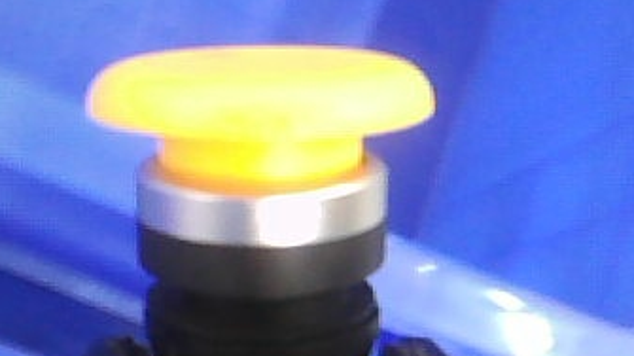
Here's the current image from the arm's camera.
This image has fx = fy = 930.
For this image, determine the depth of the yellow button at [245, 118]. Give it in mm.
roughly 107 millimetres
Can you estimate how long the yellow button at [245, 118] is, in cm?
roughly 4.2 centimetres
